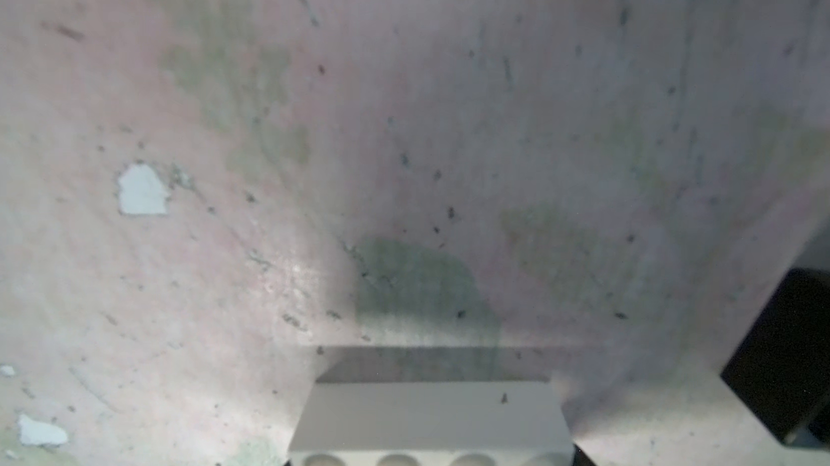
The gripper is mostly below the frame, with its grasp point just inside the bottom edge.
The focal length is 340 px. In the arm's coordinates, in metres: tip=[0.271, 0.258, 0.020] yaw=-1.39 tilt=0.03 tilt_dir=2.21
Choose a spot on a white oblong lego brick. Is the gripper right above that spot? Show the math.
White oblong lego brick: at (431, 425)
Going straight down, the gripper lands at: (431, 459)
Error right in the picture ≈ 0.000 m
Error up in the picture ≈ 0.021 m
Picture right, in the arm's axes = (cos(yaw), sin(yaw)) = (cos(-1.39), sin(-1.39)) = (0.180, -0.984)
Picture up, in the arm's axes = (-sin(yaw), cos(yaw)) = (0.984, 0.180)
Move = error right × picture right + error up × picture up = 0.000 × (0.180, -0.984) + 0.021 × (0.984, 0.180) = (0.021, 0.004) m
Target = tip + move = (0.271, 0.258) + (0.021, 0.004) = (0.292, 0.262) m
Distance to move = √(0.021² + 0.004²) = 0.021 m
Lined up (within 0.02 m)? 0.021 ≥ 0.02, so no
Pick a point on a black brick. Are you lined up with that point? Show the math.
Black brick: at (828, 372)
Going straight down, the gripper lands at: (431, 459)
Error right in the picture ≈ 0.079 m
Error up in the picture ≈ 0.042 m
Picture right, in the arm's axes = (cos(yaw), sin(yaw)) = (cos(-1.39), sin(-1.39)) = (0.180, -0.984)
Picture up, in the arm's axes = (-sin(yaw), cos(yaw)) = (0.984, 0.180)
Move = error right × picture right + error up × picture up = 0.079 × (0.180, -0.984) + 0.042 × (0.984, 0.180) = (0.056, -0.070) m
Target = tip + move = (0.271, 0.258) + (0.056, -0.070) = (0.327, 0.188) m
Distance to move = √(0.056² + (-0.070)²) = 0.090 m
Lined up (within 0.02 m)? 0.090 ≥ 0.02, so no
